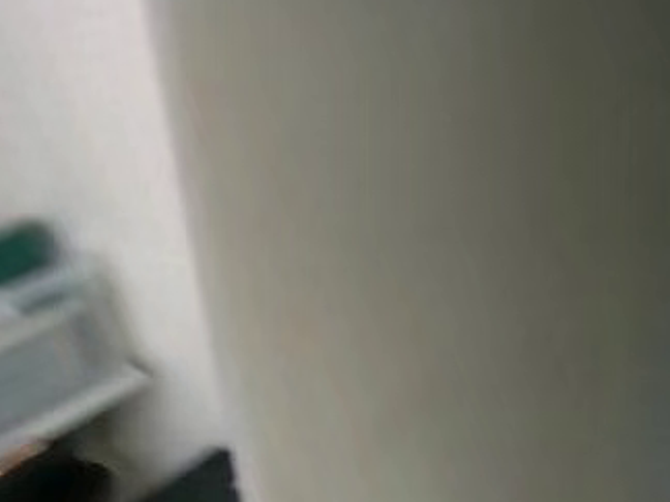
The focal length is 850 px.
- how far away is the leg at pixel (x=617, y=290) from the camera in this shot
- Looks like 4.5 cm.
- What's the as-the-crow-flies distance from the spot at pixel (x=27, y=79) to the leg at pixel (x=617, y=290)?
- It's about 89.8 cm.
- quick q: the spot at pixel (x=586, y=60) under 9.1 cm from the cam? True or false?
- true
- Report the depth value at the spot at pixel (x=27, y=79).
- Maybe 87.3 cm.
